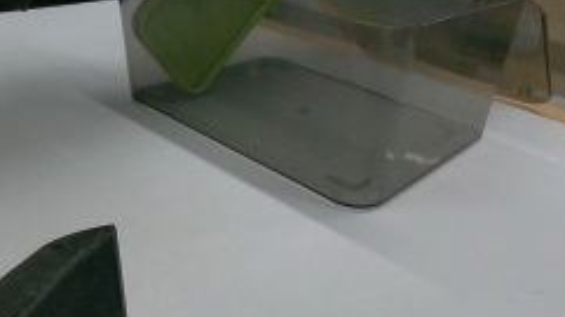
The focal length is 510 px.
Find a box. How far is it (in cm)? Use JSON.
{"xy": [345, 92], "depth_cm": 24.6}
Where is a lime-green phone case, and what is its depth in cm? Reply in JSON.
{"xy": [198, 17], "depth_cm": 29.5}
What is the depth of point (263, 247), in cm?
24.7
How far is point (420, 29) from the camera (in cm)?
23.3
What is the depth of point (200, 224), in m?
0.258
